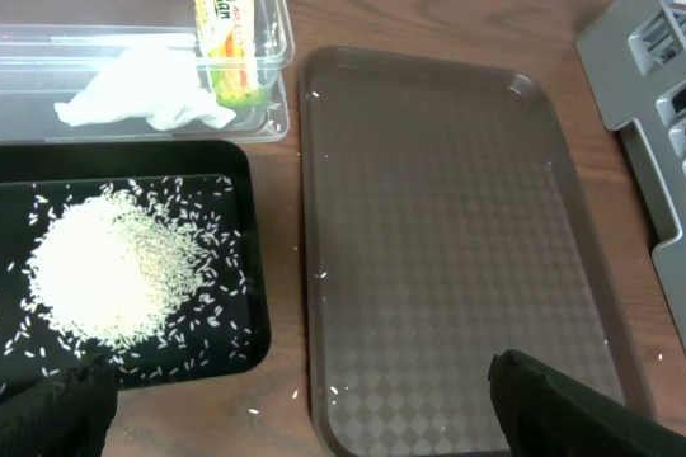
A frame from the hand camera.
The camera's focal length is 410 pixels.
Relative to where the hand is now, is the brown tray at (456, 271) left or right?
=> right
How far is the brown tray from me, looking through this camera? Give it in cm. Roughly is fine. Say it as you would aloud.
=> thirty-eight centimetres
